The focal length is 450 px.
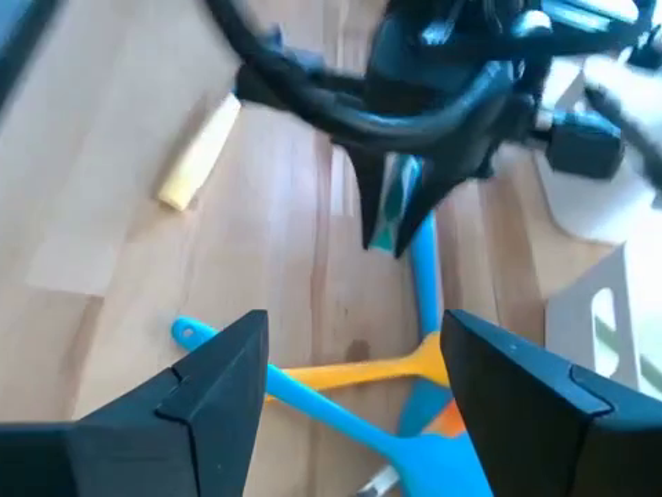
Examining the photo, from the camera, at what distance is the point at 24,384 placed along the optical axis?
224 millimetres

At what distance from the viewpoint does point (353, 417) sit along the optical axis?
0.244 metres

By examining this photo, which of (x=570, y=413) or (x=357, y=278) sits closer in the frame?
(x=570, y=413)

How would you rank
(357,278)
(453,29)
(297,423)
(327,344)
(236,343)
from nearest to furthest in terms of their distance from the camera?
1. (236,343)
2. (453,29)
3. (297,423)
4. (327,344)
5. (357,278)

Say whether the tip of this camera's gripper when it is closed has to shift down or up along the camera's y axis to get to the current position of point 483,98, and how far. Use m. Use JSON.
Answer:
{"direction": "up", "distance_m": 0.070}

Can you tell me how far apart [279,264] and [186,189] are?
0.258 feet

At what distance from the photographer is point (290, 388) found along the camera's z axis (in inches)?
9.60

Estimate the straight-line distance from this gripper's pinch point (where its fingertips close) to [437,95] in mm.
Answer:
90

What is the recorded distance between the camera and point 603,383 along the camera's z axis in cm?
6.9

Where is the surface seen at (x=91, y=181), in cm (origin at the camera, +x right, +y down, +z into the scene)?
(-15.6, -4.4, 28.7)

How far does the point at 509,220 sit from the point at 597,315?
0.110 meters

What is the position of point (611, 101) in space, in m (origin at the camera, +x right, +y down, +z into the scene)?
(0.200, -0.105, 0.321)

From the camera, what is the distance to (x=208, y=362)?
0.246ft

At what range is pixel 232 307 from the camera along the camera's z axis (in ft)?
0.905

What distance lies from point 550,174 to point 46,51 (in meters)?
0.424

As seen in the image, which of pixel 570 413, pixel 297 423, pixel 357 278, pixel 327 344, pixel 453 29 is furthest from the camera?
pixel 357 278

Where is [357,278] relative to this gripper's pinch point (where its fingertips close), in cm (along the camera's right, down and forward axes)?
(1.1, 0.2, 20.4)

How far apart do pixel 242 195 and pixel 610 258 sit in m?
0.253

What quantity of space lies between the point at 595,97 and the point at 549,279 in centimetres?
14.1

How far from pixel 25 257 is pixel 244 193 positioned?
13.9 centimetres

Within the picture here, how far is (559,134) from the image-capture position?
0.202 m

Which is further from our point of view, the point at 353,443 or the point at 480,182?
the point at 480,182

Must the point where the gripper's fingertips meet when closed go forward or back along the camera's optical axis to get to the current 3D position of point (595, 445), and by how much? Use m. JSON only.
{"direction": "back", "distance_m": 0.052}

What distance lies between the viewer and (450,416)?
259mm

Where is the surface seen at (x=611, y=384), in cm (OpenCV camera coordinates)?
(4.3, 2.1, 6.9)

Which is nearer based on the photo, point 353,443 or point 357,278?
point 353,443

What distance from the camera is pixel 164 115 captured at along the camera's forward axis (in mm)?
329
